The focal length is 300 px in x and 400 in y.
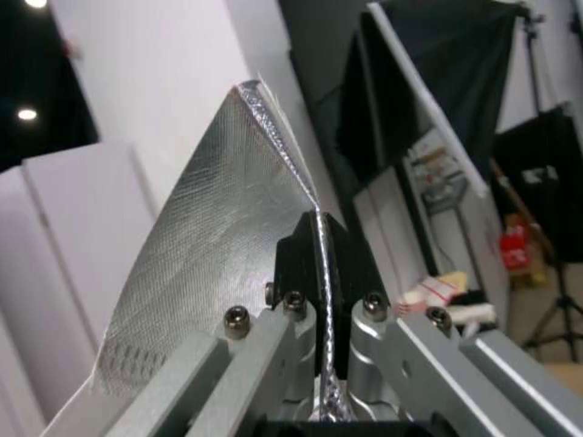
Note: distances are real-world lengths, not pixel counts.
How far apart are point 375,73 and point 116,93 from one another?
1024mm

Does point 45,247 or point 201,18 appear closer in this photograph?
point 201,18

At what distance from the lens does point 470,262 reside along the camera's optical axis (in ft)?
5.464

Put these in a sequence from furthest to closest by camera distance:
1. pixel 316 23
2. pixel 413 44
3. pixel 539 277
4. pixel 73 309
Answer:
pixel 539 277
pixel 73 309
pixel 413 44
pixel 316 23

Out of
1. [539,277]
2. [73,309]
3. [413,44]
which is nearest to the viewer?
[413,44]

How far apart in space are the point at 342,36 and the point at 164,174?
0.766 metres

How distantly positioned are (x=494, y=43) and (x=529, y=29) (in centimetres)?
20.2

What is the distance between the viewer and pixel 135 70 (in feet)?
3.599

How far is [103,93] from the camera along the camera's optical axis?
1224 millimetres

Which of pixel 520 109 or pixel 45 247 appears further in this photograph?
pixel 520 109

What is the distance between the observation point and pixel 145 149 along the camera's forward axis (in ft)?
3.848

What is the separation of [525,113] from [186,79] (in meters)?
2.366

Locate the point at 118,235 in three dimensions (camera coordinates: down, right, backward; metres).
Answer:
(0.049, -0.799, -1.335)

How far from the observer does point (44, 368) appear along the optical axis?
111.5cm

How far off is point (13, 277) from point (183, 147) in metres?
0.758

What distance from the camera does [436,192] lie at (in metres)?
1.701

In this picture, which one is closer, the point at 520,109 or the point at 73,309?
the point at 73,309

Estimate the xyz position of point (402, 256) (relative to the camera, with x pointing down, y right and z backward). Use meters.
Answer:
(0.118, 0.486, -1.290)

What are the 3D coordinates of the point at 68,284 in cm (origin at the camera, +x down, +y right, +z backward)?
(19.6, -92.3, -119.6)

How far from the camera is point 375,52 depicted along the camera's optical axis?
105.1 cm

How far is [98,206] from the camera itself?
1.300 metres

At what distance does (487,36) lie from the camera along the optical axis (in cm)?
103.0

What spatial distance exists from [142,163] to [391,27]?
1.036 metres
